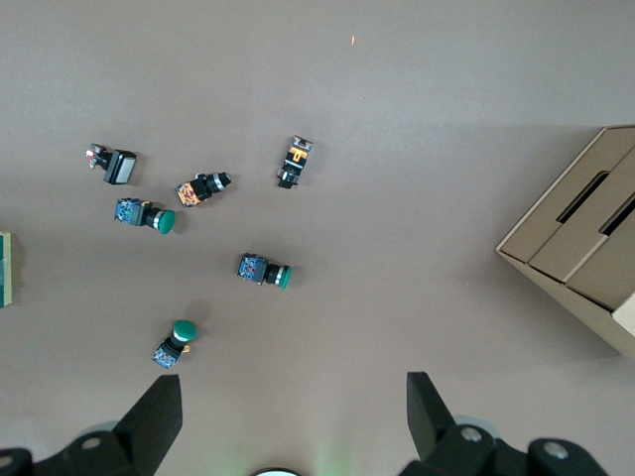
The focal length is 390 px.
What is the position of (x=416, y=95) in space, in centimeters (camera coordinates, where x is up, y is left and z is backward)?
(21.2, -14.2, -56.2)

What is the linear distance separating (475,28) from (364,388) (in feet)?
1.952

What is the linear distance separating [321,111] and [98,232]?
1.297ft

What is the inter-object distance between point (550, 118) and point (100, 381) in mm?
848

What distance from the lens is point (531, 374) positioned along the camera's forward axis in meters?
0.671

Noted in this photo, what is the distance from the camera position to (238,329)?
0.642 meters

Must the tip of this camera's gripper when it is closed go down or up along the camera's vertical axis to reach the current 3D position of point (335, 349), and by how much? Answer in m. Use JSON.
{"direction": "down", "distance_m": 0.128}

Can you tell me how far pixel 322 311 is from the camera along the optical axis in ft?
2.091

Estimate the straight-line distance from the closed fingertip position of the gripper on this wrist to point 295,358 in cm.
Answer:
51.4

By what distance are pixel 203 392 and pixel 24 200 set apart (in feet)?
1.385

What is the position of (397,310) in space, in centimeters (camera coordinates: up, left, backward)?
(-11.9, -12.9, -63.9)

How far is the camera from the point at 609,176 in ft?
1.633

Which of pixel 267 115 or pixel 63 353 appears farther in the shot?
pixel 63 353

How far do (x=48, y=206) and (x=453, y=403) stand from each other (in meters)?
0.750

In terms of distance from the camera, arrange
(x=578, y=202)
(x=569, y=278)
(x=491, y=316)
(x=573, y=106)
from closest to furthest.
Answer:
(x=569, y=278) < (x=578, y=202) < (x=573, y=106) < (x=491, y=316)

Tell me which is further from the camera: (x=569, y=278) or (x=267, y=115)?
(x=267, y=115)

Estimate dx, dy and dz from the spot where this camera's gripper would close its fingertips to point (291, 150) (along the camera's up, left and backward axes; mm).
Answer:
(187, 30, -383)

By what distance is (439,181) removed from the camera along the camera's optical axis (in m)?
0.591

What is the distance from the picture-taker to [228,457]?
0.700 meters

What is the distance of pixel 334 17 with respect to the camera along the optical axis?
53.7 centimetres

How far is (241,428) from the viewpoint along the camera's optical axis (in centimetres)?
68.7

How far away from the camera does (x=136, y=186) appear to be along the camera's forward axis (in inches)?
23.06

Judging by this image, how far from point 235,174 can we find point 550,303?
55.9cm

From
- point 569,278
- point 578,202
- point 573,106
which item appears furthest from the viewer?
point 573,106

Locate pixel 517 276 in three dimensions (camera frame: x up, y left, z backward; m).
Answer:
(-0.060, -0.325, -0.628)

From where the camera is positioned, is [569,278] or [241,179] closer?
[569,278]

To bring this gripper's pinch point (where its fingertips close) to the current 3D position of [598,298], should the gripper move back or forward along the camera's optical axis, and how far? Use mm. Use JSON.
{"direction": "forward", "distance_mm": 233}
